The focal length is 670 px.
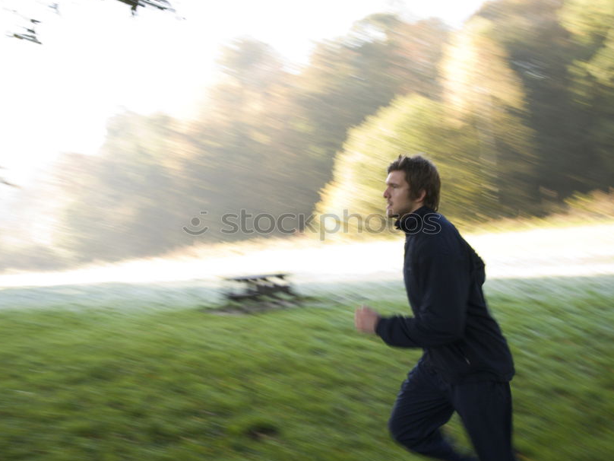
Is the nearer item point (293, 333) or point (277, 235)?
point (293, 333)

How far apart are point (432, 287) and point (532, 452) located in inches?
97.3

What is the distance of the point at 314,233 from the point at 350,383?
23.1 metres

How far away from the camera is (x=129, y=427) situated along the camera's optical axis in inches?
191

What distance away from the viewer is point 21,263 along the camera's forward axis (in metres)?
47.9

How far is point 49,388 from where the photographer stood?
5650 mm

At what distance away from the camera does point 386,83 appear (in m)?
34.3

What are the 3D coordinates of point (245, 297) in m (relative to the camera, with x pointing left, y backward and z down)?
(0.95, -10.22, 1.02)

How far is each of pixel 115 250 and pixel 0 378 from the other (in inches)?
1500

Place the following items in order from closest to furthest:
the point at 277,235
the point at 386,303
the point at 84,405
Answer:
the point at 84,405 < the point at 386,303 < the point at 277,235

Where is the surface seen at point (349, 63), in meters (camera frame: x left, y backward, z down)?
(-2.31, -35.70, -8.96)

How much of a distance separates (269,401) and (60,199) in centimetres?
4378

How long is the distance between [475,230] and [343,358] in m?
17.9

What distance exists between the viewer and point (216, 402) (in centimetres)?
541

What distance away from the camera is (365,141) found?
23.6 m

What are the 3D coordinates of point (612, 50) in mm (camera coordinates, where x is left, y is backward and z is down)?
(-12035, -26147, -7089)

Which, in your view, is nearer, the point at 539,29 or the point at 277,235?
the point at 539,29

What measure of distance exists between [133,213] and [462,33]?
24.3 m

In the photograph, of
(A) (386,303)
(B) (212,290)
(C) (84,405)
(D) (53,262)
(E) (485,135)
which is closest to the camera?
(C) (84,405)

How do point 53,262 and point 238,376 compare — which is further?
point 53,262

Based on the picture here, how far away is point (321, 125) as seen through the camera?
116 ft

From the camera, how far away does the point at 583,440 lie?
16.1ft

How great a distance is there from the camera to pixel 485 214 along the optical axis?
80.9 ft
